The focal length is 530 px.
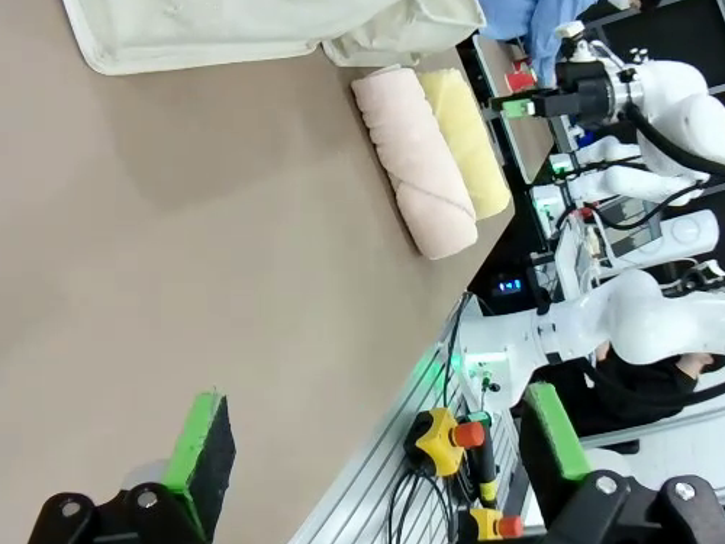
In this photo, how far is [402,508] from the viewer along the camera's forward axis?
69.8cm

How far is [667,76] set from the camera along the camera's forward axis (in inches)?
25.48

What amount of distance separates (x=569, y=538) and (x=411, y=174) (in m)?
0.492

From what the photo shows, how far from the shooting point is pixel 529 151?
2.124 metres

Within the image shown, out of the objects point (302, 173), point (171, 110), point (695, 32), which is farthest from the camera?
point (695, 32)

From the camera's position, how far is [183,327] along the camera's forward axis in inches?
11.58

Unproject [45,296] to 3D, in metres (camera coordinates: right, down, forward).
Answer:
(-0.154, 0.013, 0.223)

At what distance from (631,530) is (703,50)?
4766 millimetres

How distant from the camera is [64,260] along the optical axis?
237mm

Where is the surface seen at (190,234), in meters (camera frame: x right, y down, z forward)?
(-0.107, -0.023, 0.316)

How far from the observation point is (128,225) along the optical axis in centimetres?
27.7

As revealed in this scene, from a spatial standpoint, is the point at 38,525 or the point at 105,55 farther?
the point at 105,55

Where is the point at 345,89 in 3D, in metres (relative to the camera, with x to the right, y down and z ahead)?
(-0.018, -0.197, 0.546)

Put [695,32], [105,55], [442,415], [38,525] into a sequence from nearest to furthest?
[38,525] → [105,55] → [442,415] → [695,32]

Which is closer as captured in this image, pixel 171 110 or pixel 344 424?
pixel 171 110

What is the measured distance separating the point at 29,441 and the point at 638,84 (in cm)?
79.4

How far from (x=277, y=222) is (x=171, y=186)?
0.101m

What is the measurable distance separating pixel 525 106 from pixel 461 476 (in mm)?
599

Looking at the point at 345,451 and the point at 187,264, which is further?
the point at 345,451

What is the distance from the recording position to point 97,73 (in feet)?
0.900

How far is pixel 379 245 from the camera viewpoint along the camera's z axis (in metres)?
0.520

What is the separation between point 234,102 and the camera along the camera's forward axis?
380mm

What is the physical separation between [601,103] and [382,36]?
0.356m
